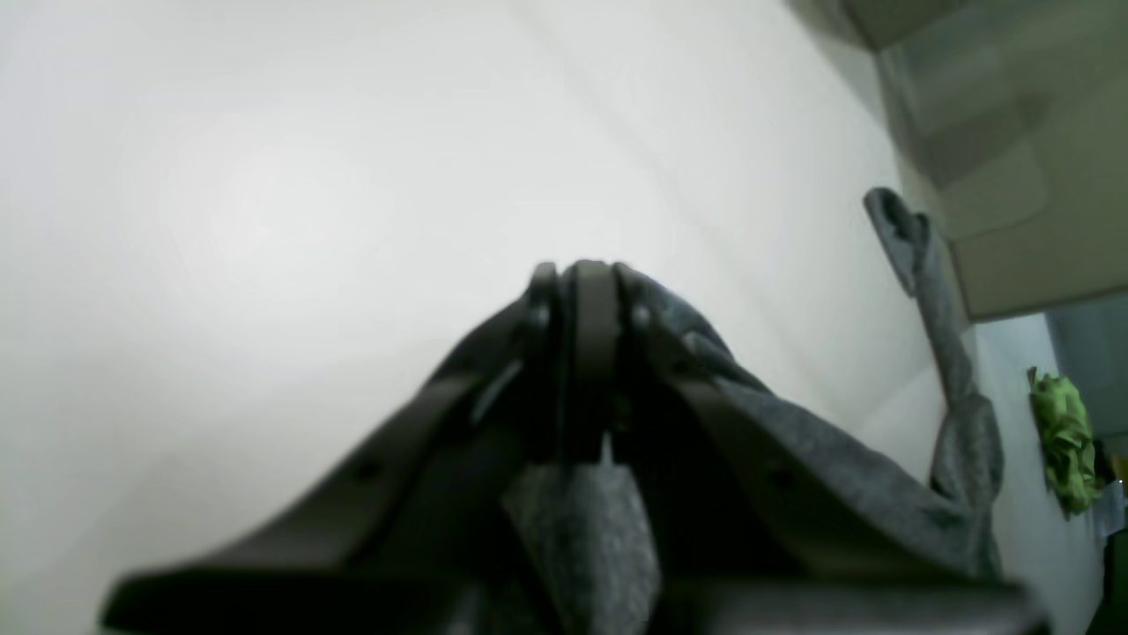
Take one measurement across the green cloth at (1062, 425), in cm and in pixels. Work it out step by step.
True size ≈ 19.3 cm
Edges: (1053, 377), (1081, 512)
Apparent size = √((1081 - 1053)² + (512 - 377)²) = 138 px
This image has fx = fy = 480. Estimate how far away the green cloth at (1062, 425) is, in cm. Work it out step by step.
Distance = focal length · true size / apparent size = 480 · 19.3 / 138 = 67.1 cm
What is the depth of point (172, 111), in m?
0.110
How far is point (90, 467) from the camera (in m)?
0.088
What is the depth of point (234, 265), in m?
0.111
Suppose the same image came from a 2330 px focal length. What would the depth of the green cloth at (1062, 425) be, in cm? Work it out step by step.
Distance = focal length · true size / apparent size = 2330 · 19.3 / 138 = 325.9 cm
